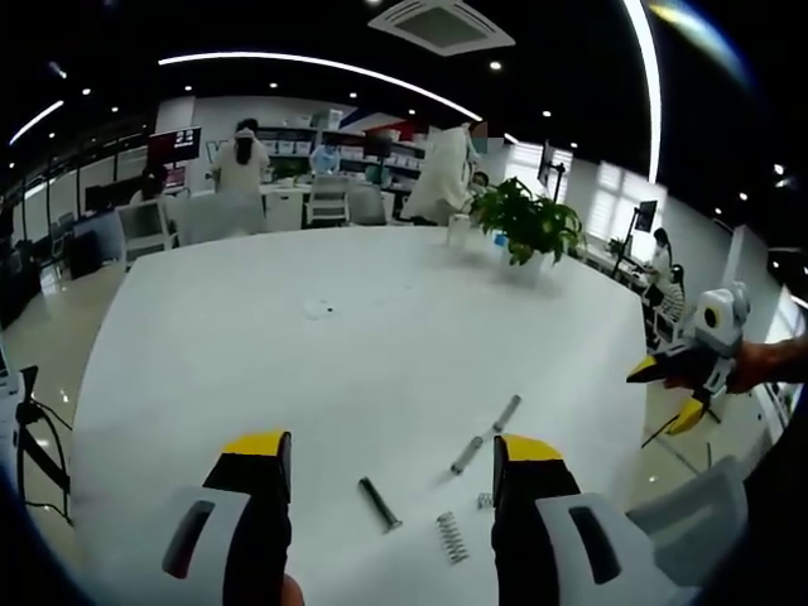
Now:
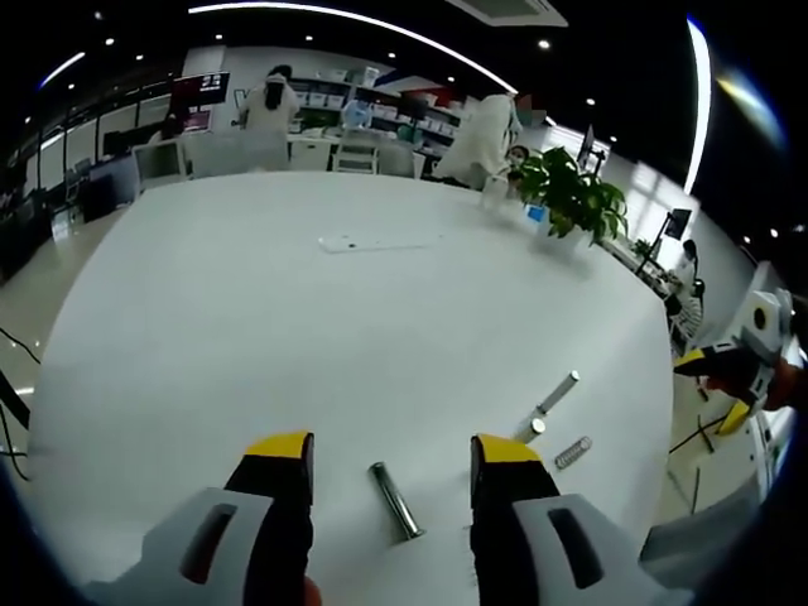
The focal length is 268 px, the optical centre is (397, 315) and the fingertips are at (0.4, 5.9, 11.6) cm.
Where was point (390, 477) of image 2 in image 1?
[375, 490]
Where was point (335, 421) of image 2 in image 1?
[330, 453]
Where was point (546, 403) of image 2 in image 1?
[500, 421]
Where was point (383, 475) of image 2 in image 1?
[369, 488]
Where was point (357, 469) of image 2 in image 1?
[349, 486]
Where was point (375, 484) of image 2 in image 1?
[364, 495]
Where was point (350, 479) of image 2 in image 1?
[345, 494]
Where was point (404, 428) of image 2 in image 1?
[385, 453]
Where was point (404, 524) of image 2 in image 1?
[386, 521]
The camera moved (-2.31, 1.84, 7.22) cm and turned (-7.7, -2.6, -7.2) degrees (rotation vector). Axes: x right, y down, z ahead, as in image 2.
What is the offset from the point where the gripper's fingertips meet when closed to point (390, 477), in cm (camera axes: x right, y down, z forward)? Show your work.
Same point in image 1: (375, 490)
Lens distortion: too large to triangulate
Depth ≈ 15.4 cm
Right of the camera ≈ -0.5 cm
Down from the camera ≈ 10.8 cm
Offset = (right, down, depth) - fingertips = (-0.5, 10.8, 15.4) - (0.4, 5.9, 11.6) = (-0.9, 4.9, 3.8) cm
Would the fingertips close on that exact spot? no
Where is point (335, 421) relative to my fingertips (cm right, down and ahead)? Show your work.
Same point in image 1: (330, 453)
Lens distortion: too large to triangulate
Depth ≈ 18.7 cm
Right of the camera ≈ -4.7 cm
Down from the camera ≈ 8.0 cm
Offset = (right, down, depth) - fingertips = (-4.7, 8.0, 18.7) - (0.4, 5.9, 11.6) = (-5.1, 2.1, 7.1) cm
Would the fingertips close on that exact spot? no
